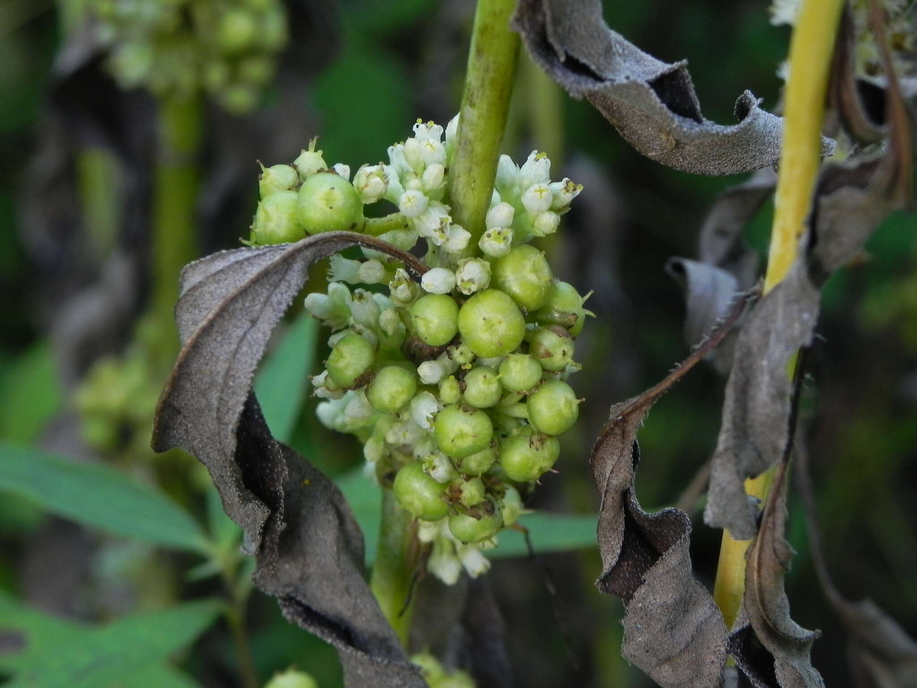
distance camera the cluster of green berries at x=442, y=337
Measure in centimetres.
roughly 8.6 cm
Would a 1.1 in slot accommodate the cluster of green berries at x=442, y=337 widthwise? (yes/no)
yes
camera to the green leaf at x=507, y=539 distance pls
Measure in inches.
roughly 4.6 in
